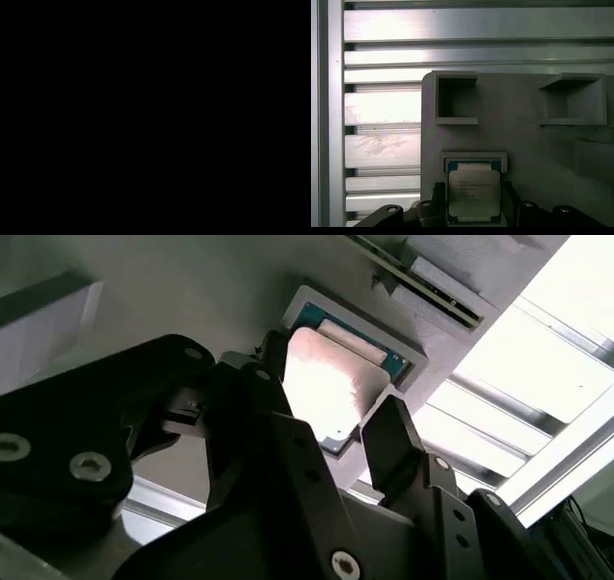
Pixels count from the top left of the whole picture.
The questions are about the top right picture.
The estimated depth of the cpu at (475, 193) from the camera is 15.2 centimetres.
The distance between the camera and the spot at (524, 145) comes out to 17.1 centimetres.
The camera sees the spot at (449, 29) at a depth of 17.8 centimetres.
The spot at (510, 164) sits 17.0 centimetres from the camera.
